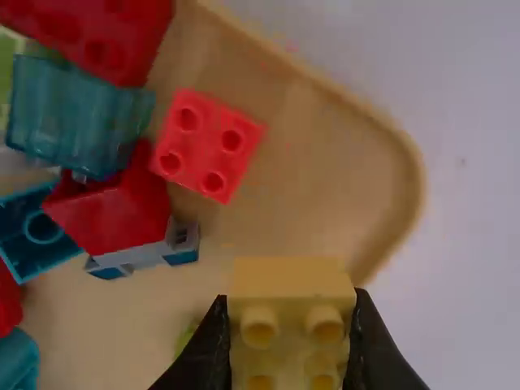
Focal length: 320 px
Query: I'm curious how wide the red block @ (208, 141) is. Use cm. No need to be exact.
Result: 3 centimeters
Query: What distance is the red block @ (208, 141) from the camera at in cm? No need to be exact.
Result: 11 centimeters
